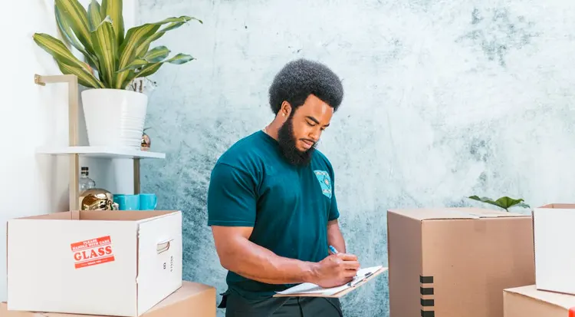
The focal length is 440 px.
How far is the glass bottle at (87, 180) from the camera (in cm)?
162.1
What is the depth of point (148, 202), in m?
1.804
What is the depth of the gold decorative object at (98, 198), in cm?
154.9
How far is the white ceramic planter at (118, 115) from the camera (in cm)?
158.6
